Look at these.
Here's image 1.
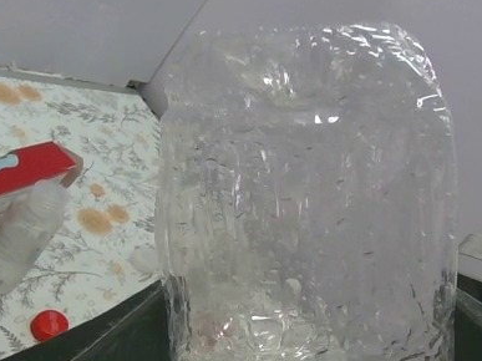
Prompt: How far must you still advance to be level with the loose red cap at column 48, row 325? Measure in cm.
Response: Approximately 12.8 centimeters.

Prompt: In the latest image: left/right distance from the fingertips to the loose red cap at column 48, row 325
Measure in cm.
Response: Left by 23.3 centimeters.

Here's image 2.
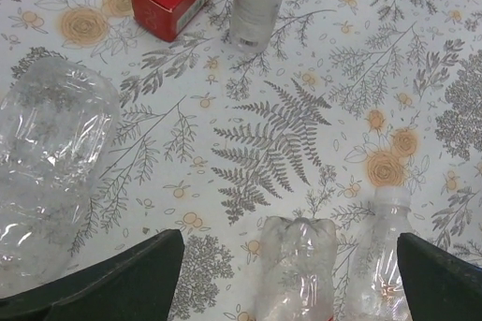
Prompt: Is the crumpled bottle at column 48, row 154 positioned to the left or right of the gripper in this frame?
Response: Left.

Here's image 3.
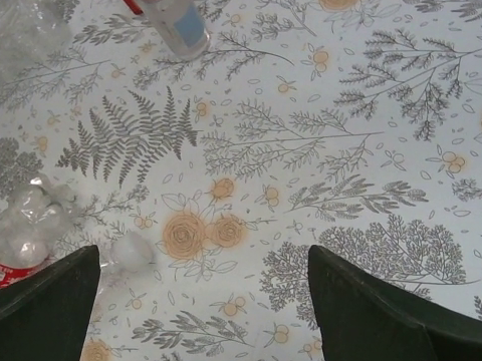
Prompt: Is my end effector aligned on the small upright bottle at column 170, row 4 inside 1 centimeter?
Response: No.

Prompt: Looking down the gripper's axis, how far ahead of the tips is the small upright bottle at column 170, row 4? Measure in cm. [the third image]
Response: Approximately 23.9 centimeters.

